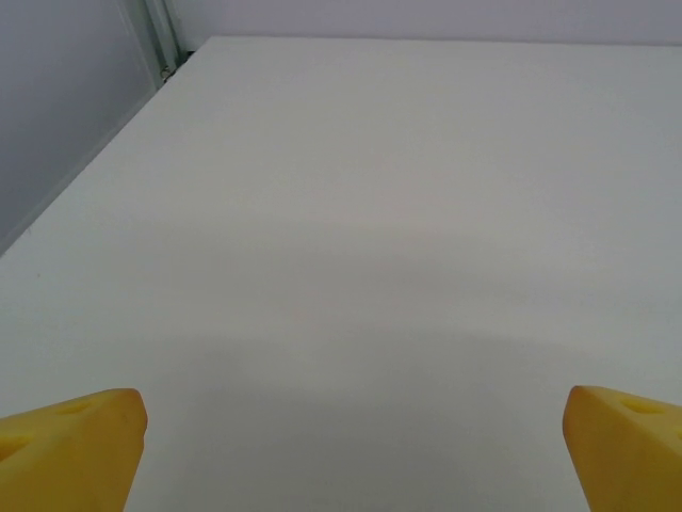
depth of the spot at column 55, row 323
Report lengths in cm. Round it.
Somewhere near 20 cm.
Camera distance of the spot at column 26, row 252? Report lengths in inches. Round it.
About 9 in.
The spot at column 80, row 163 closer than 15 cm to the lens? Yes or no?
No.
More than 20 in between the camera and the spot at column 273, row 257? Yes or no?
No.
